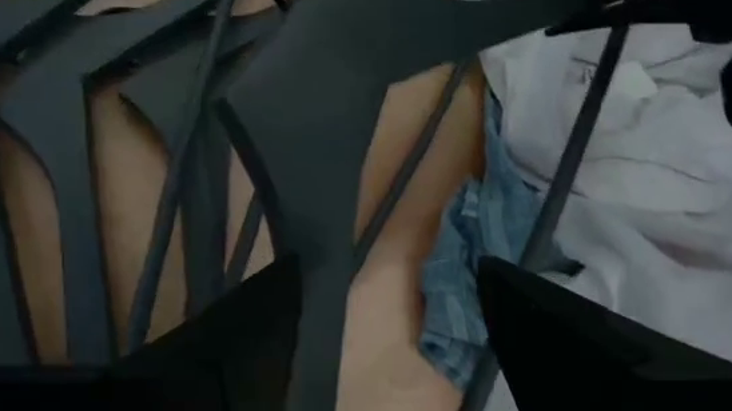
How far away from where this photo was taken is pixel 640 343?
64 mm

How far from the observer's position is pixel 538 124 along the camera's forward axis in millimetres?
321

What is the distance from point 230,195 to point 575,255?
0.707 ft

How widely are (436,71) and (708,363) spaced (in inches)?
13.42

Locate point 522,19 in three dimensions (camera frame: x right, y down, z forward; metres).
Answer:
(0.068, -0.080, 0.187)

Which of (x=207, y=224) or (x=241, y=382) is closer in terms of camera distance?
(x=241, y=382)

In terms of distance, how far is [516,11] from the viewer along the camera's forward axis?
18.4 centimetres

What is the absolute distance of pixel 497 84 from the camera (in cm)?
35.7

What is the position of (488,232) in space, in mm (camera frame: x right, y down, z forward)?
(80, 18, 287)

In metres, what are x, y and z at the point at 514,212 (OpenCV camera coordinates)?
(0.096, 0.005, 0.285)

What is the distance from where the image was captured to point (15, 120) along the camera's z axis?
0.23 metres

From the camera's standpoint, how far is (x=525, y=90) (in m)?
0.33

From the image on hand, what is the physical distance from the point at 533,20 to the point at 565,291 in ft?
0.49

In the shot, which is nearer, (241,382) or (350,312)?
(241,382)

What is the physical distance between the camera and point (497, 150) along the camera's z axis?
0.32m

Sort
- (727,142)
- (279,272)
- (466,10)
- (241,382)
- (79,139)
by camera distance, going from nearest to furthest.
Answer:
1. (241,382)
2. (279,272)
3. (466,10)
4. (79,139)
5. (727,142)

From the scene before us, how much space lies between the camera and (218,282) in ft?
0.83

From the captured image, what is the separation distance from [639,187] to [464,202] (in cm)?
12.1

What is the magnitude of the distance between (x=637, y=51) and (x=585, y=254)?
270 mm

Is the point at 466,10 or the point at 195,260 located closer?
the point at 466,10

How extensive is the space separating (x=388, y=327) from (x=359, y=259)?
0.162 ft

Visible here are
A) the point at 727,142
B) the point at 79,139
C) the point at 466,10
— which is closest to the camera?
the point at 466,10

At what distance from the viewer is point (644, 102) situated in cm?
37.1
